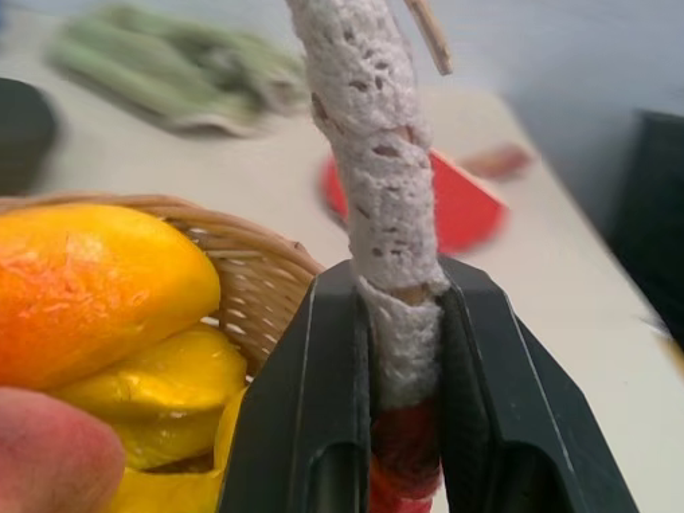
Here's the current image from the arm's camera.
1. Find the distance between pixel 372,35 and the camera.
6.5 centimeters.
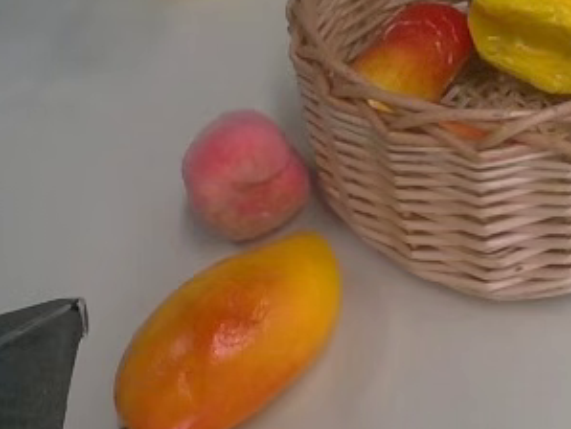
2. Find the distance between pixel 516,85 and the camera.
40.5 centimeters.
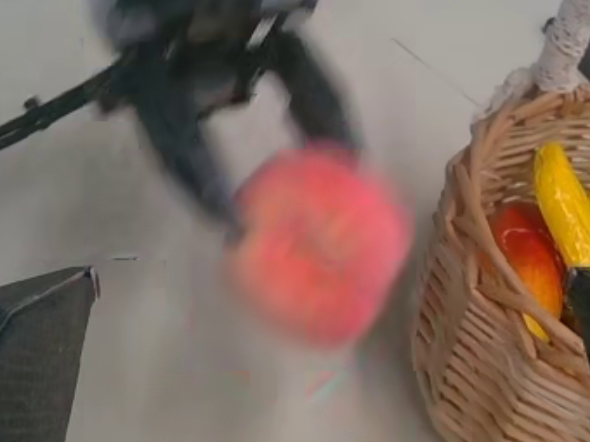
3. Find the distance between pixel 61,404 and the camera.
8.8 centimeters.
